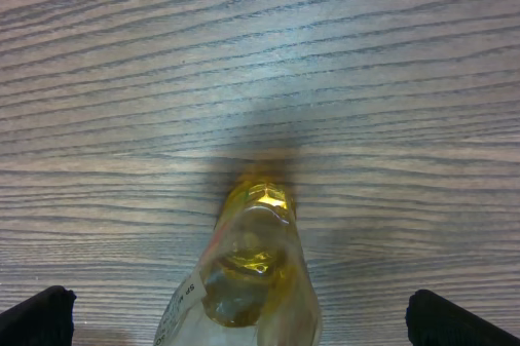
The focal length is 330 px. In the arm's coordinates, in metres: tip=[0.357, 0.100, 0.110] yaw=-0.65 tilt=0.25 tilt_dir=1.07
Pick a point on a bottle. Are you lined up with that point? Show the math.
Bottle: pixel (242, 321)
Going straight down, the gripper lands at: (247, 305)
Offset right in the picture ≈ -0.001 m
Offset up in the picture ≈ 0.006 m (measured in the arm's xy plane; from this camera angle, the point appears below the landing spot)
Picture right, in the arm's axes = (cos(yaw), sin(yaw)) = (cos(-0.65), sin(-0.65)) = (0.796, -0.605)
Picture up, in the arm's axes = (-sin(yaw), cos(yaw)) = (0.605, 0.796)
Move = offset right * picture right + offset up * picture up = -0.001 * (0.796, -0.605) + 0.006 * (0.605, 0.796) = (0.003, 0.005) m
New position = tip + move = (0.357, 0.100) + (0.003, 0.005) = (0.360, 0.105) m
Length of the move = sqrt(0.003^2 + 0.005^2) = 0.006 m
Lined up (within 0.02 m)? 0.006 < 0.02, so yes
